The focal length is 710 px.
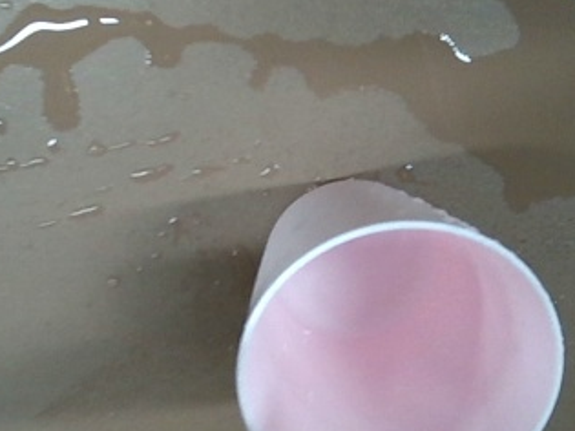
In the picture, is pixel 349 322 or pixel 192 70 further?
pixel 349 322

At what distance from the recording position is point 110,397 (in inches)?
10.07

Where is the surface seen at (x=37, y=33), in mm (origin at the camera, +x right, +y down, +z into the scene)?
(-78, -56, 218)

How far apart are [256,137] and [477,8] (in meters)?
0.079

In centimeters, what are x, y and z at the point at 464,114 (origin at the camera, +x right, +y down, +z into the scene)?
(5.7, -3.2, 23.4)

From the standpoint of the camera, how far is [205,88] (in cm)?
22.6

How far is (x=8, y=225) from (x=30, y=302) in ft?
0.094

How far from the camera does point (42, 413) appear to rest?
256 millimetres

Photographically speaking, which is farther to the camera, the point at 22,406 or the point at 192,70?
the point at 22,406

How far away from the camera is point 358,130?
23.3 cm

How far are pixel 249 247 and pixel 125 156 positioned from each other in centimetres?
5.2

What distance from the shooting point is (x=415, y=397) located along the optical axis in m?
0.211

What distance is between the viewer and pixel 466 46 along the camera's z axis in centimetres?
22.8

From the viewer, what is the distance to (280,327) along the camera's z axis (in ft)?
0.756

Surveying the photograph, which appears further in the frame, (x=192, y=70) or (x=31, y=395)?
(x=31, y=395)

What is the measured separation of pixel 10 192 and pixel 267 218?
0.086m

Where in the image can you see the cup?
(400, 366)

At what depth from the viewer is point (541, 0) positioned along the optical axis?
226mm
